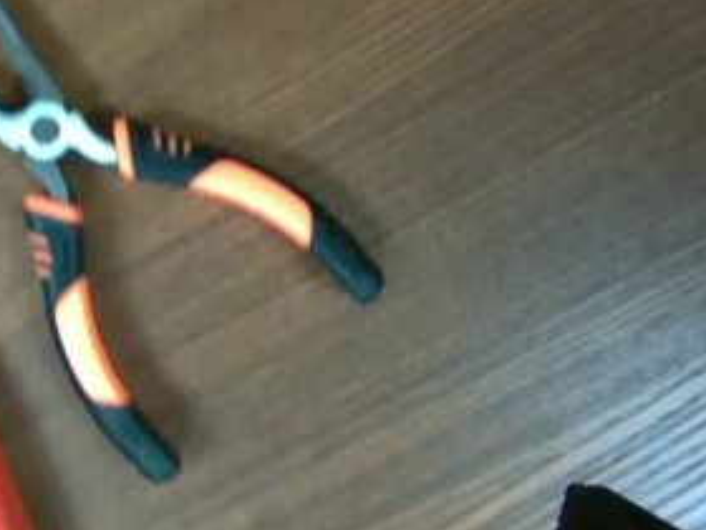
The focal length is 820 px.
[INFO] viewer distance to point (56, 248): 23 cm
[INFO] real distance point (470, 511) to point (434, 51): 14 cm
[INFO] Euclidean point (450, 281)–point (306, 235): 5 cm
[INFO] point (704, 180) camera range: 28 cm
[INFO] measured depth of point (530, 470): 27 cm
